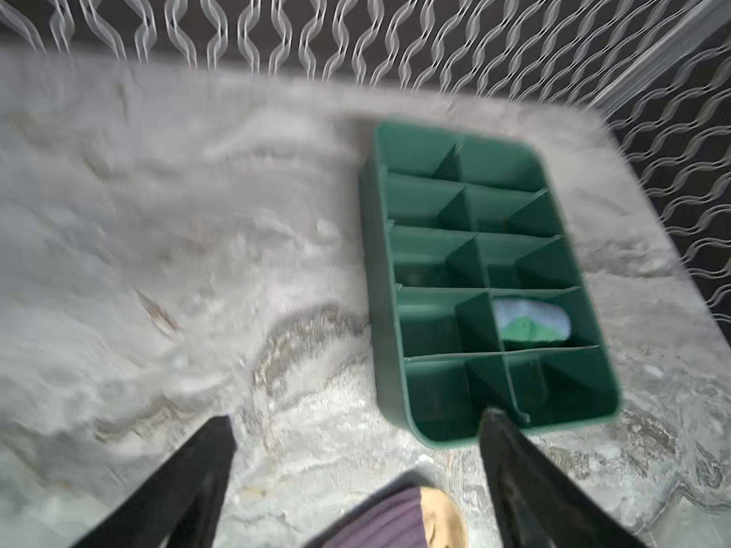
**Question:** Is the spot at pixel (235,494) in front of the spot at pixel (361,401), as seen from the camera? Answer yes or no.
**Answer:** yes

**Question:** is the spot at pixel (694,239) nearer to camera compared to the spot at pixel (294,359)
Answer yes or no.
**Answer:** no

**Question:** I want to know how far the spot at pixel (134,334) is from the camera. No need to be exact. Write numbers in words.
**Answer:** twenty-eight centimetres

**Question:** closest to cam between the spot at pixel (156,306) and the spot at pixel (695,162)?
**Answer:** the spot at pixel (156,306)

